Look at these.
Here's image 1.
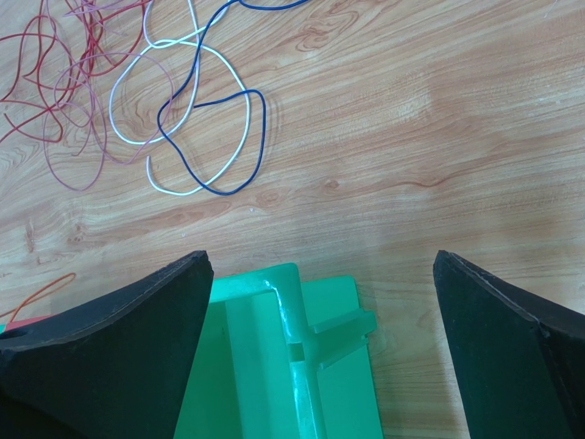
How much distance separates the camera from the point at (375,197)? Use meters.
0.225 m
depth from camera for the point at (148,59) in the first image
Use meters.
0.349 m
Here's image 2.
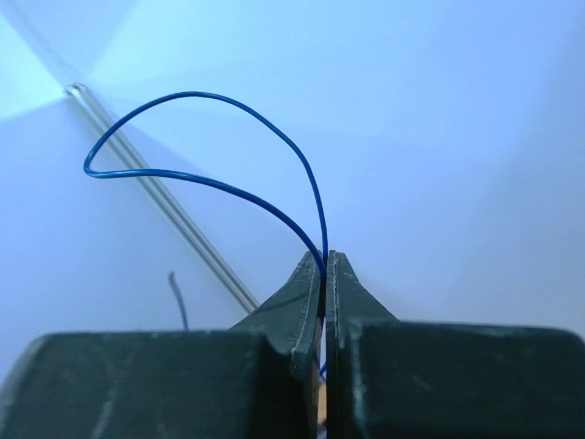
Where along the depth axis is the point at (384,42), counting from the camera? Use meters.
0.479 m
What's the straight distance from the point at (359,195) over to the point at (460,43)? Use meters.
0.245 m
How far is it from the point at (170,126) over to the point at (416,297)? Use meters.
0.505 m
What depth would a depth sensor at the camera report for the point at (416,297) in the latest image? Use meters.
0.666 m
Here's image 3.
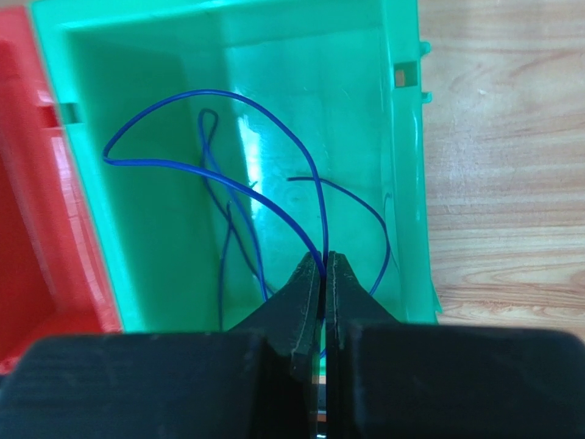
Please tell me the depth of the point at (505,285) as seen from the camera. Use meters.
0.204 m
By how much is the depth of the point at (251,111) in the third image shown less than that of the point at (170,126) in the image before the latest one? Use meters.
0.462 m
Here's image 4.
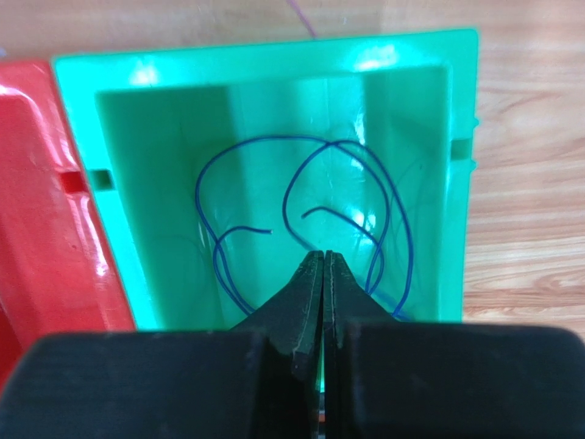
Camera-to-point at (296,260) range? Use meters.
0.223 m
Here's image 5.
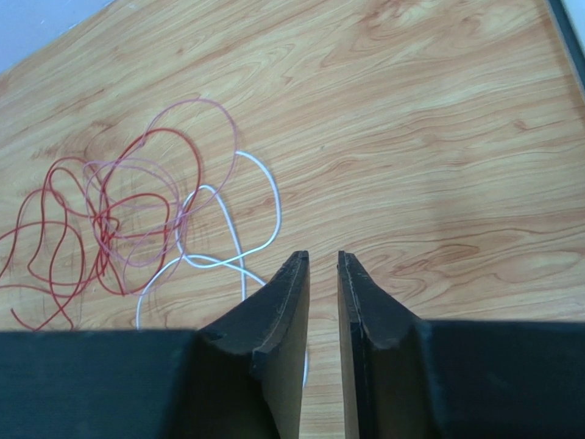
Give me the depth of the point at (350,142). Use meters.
0.272 m
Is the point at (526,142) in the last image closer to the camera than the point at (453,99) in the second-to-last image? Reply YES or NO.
NO
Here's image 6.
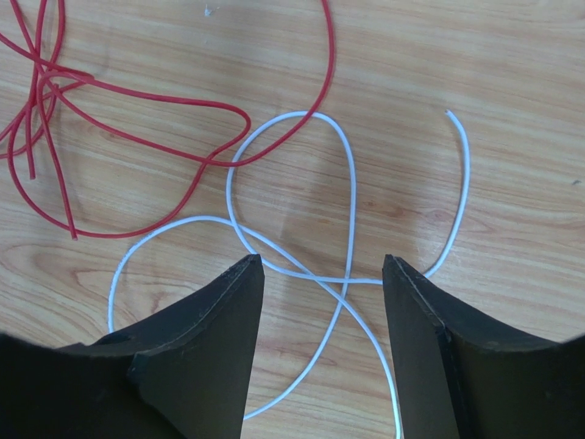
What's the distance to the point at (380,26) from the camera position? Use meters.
0.152 m
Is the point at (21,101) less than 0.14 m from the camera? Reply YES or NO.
NO
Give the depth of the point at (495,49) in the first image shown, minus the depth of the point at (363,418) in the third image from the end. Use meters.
0.163 m
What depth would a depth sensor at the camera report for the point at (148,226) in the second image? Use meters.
0.706 m
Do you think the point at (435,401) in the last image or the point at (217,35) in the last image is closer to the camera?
the point at (435,401) in the last image
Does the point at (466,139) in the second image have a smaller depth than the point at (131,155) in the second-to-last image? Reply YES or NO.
NO
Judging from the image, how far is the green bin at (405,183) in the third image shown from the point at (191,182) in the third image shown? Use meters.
0.122 m
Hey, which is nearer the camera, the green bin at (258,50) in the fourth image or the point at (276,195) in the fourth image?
the green bin at (258,50) in the fourth image
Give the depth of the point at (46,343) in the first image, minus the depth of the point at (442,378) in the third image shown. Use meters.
0.039 m
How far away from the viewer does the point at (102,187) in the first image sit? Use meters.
0.375 m
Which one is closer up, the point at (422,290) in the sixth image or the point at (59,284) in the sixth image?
the point at (422,290) in the sixth image
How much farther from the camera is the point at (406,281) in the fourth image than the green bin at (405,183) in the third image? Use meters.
0.067 m
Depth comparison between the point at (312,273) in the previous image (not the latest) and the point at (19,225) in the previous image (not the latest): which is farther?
the point at (19,225) in the previous image (not the latest)
